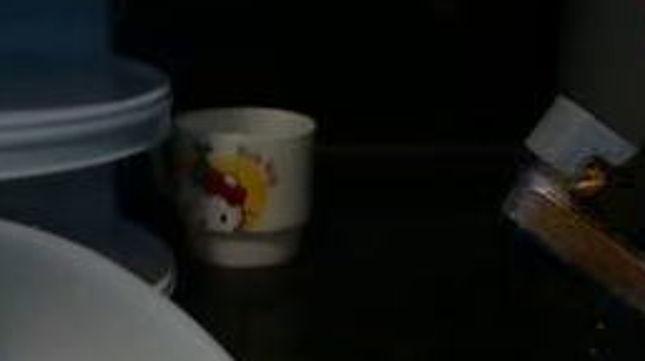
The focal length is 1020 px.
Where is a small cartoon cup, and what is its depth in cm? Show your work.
Pixel: (242, 161)
Edges: (176, 188), (309, 188)
Size in pixels = 309 - 176 = 133 px
True size ≈ 7.7 cm
Distance from the camera = focal length × true size / size in pixels = 1020 × 7.7 / 133 = 59.1 cm
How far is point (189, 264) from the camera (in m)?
0.604
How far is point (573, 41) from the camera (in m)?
0.612
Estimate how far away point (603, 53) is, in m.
0.596
